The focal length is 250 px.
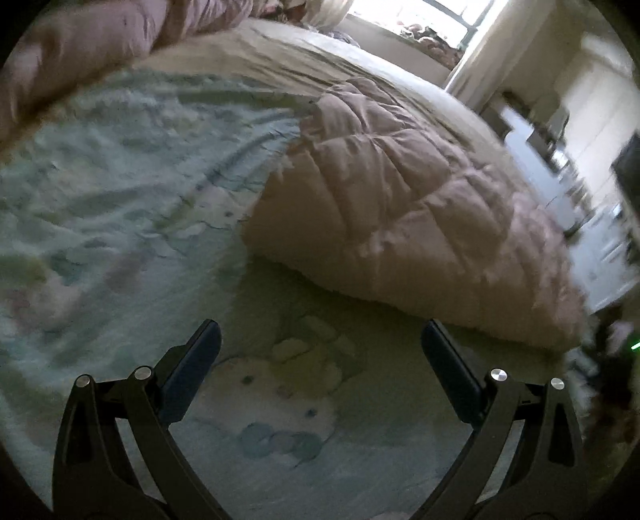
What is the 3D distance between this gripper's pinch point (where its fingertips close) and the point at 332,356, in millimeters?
61

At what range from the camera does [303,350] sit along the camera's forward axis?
0.17 metres

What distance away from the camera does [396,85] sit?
2.269ft

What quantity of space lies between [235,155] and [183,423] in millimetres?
268

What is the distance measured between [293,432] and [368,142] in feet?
0.72

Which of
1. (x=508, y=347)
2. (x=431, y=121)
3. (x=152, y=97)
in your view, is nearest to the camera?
(x=508, y=347)

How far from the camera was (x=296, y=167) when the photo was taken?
6.01 inches

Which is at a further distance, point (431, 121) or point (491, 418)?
point (431, 121)

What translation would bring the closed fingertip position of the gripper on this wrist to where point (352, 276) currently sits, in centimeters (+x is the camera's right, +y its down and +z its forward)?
(2.2, -2.0, 2.9)

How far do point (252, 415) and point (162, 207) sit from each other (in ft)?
0.62

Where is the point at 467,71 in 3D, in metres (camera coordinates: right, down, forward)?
(1.459, -1.798, 1.582)

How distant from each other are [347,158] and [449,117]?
33.32 inches

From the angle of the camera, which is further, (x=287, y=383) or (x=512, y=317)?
(x=512, y=317)

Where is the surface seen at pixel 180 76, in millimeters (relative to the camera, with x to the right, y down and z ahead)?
(-275, -352, 331)

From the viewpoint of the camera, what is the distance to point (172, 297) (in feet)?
0.51

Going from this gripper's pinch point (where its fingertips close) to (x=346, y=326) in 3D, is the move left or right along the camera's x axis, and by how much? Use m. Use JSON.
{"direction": "right", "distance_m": 0.022}

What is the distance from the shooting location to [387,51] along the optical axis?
175.9cm

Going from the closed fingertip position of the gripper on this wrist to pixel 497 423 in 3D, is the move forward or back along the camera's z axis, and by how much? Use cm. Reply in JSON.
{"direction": "back", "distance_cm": 9.0}

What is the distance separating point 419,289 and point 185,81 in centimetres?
49.6

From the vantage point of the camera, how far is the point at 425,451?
147 millimetres

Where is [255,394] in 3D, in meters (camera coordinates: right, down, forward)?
(-0.043, 0.094, 0.142)

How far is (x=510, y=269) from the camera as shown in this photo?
0.18 metres

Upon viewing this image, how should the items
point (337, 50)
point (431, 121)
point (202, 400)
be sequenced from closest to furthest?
point (202, 400) < point (431, 121) < point (337, 50)

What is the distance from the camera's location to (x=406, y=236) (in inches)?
6.43

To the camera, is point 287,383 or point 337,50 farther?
point 337,50

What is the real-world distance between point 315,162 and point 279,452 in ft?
0.65

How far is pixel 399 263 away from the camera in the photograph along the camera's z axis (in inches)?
6.21
